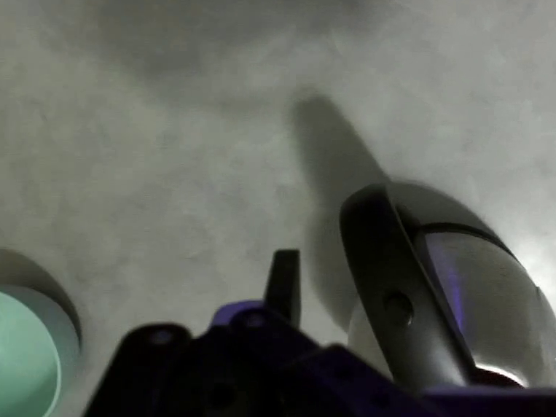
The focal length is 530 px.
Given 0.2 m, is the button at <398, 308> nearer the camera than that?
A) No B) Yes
A
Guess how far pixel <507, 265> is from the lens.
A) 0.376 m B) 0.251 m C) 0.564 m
A
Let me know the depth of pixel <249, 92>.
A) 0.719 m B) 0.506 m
B
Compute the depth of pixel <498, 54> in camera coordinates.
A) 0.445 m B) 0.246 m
A
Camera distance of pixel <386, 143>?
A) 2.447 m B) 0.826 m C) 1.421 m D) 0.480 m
D
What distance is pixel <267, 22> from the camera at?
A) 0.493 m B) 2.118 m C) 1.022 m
A
